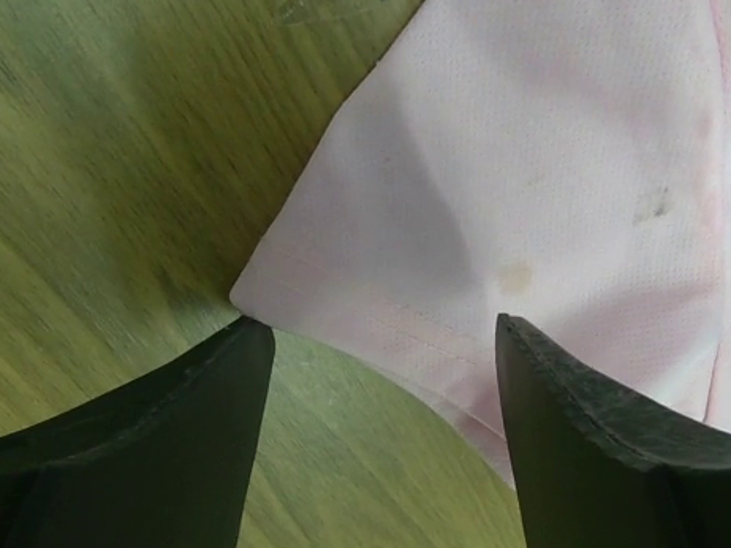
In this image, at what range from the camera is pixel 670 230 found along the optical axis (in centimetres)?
16.7

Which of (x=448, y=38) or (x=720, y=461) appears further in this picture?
(x=448, y=38)

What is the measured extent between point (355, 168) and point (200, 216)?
37mm

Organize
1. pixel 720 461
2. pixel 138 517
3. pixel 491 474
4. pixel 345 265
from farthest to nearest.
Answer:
pixel 491 474, pixel 345 265, pixel 138 517, pixel 720 461

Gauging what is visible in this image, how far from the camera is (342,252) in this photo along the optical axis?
6.04 inches

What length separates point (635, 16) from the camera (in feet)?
0.450

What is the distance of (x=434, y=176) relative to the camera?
149mm

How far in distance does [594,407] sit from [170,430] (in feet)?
0.203

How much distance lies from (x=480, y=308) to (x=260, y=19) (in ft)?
0.299

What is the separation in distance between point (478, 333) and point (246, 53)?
0.310 feet

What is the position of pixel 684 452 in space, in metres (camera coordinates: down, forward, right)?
(0.020, 0.068, 0.036)

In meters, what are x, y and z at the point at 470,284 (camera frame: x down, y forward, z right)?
(0.003, 0.164, 0.028)

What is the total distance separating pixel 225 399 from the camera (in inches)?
4.72

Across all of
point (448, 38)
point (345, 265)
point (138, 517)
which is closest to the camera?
point (138, 517)

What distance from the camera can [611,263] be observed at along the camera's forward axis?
0.554 ft

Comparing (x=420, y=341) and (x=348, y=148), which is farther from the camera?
(x=420, y=341)

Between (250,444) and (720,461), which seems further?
(250,444)

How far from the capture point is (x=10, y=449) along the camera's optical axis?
3.04 inches

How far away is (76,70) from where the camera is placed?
126 mm

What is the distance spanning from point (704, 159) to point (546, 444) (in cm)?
10.1

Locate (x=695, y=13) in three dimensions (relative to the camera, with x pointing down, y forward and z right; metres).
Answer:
(-0.061, 0.137, 0.077)

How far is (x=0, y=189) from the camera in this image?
0.135 metres

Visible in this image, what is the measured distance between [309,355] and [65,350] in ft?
0.194
